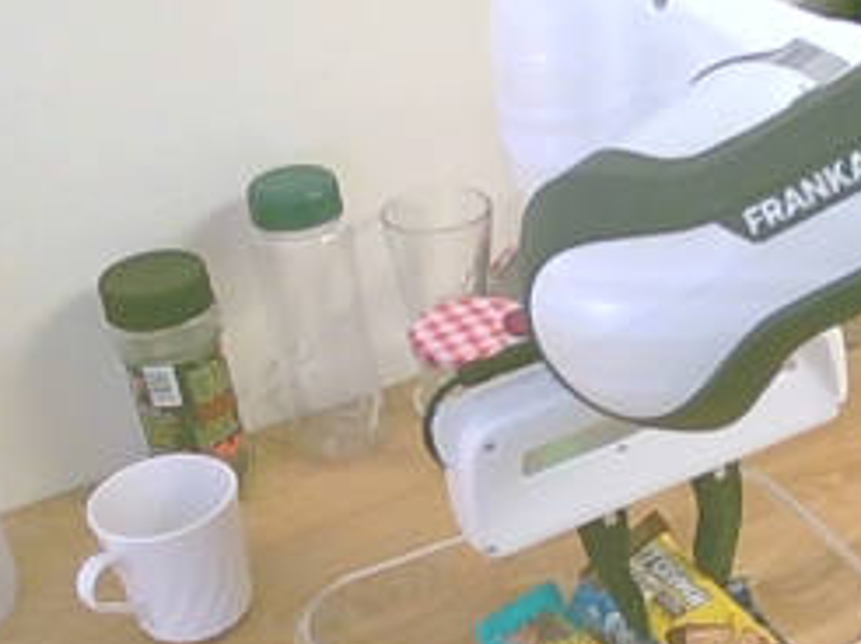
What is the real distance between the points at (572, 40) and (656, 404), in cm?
14.6
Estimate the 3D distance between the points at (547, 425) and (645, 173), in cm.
20.1
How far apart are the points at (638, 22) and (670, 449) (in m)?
0.21
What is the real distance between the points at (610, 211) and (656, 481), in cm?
24.3
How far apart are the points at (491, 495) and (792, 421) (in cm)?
15.6
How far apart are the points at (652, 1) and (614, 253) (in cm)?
12.2
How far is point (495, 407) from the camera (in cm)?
60.0
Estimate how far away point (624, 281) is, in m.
0.42
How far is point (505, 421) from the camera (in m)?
0.60
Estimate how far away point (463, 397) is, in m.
0.60
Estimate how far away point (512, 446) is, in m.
0.60
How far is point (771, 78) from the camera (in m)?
0.47
